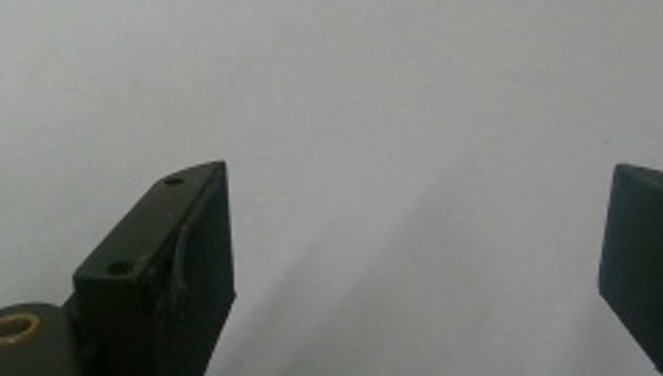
Query: Has pixel (x=227, y=341) got more than 3in of space between it and the camera? Reply YES or NO.
Result: YES
Query: Which is closer: pixel (x=302, y=226), pixel (x=639, y=71)?
Result: Pixel (x=302, y=226).
Query: Estimate the true distance between pixel (x=639, y=71) and pixel (x=444, y=302).
Result: ~3.9in
